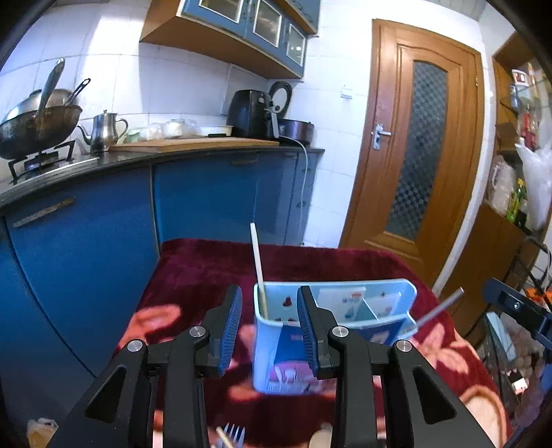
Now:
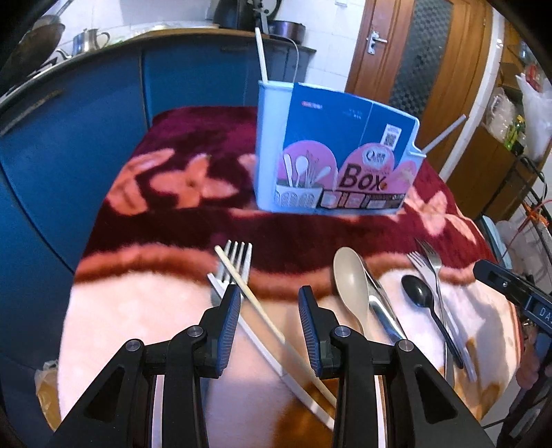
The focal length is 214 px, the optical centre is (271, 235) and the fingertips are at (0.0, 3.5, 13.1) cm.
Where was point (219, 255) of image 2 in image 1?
[219, 433]
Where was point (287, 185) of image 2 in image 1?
[278, 382]
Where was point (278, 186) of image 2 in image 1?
[270, 382]
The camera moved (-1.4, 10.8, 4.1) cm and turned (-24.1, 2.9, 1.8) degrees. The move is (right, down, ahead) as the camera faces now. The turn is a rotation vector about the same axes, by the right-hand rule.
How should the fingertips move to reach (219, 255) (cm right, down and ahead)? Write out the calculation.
In image 1: (219, 433)
Lens distortion: too large to triangulate
Estimated depth ≈ 15.7 cm
Right of the camera = (x − centre x) × depth ÷ focal length = (219 − 271) × 15.7 ÷ 214 = -3.8 cm
Down from the camera = (y − centre y) × depth ÷ focal length = (255 − 235) × 15.7 ÷ 214 = 1.5 cm
From the fingertips = (right, down, depth) − fingertips = (-3.8, 1.5, 15.7) − (0.0, 3.5, 13.1) = (-3.8, -2.0, 2.6) cm
Between the fingers? no
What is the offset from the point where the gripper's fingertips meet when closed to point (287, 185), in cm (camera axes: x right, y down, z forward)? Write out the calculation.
In image 1: (278, 382)
Lens distortion: too large to triangulate
Estimated depth ≈ 18.5 cm
Right of the camera = (x − centre x) × depth ÷ focal length = (287 − 271) × 18.5 ÷ 214 = 1.4 cm
Down from the camera = (y − centre y) × depth ÷ focal length = (185 − 235) × 18.5 ÷ 214 = -4.3 cm
From the fingertips = (right, down, depth) − fingertips = (1.4, -4.3, 18.5) − (0.0, 3.5, 13.1) = (1.4, -7.8, 5.4) cm
Between the fingers? no
